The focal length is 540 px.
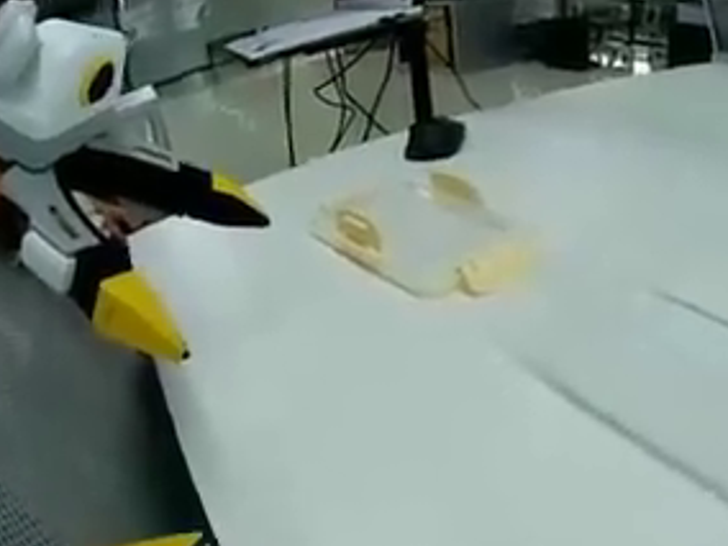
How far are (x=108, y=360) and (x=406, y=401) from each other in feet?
0.697

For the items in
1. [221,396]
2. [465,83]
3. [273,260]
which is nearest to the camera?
[221,396]

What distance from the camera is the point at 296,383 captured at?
303 millimetres

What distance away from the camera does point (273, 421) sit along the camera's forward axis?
279mm

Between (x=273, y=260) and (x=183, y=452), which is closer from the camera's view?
(x=183, y=452)

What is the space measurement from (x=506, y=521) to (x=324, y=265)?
25.5 cm

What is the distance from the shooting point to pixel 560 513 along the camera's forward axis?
194 millimetres

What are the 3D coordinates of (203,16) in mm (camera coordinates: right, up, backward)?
(-1663, 2465, -4724)

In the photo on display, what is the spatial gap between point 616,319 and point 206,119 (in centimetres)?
387.2

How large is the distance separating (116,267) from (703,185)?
1.536ft

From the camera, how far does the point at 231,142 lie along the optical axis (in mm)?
3313

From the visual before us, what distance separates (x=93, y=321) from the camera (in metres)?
0.236

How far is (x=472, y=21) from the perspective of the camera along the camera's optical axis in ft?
14.101

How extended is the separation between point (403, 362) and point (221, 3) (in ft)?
17.617

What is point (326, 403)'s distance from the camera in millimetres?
284

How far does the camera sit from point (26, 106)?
0.719 feet

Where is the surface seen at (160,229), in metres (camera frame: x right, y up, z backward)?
(-0.222, 0.047, -0.556)

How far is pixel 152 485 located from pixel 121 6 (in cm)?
553.7

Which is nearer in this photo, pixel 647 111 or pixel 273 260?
pixel 273 260

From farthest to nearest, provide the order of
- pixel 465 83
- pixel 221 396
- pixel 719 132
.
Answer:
pixel 465 83
pixel 719 132
pixel 221 396

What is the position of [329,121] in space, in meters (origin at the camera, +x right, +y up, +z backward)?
(-0.223, 0.884, -3.102)

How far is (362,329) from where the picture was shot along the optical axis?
13.17 inches

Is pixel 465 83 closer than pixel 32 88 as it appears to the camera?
No
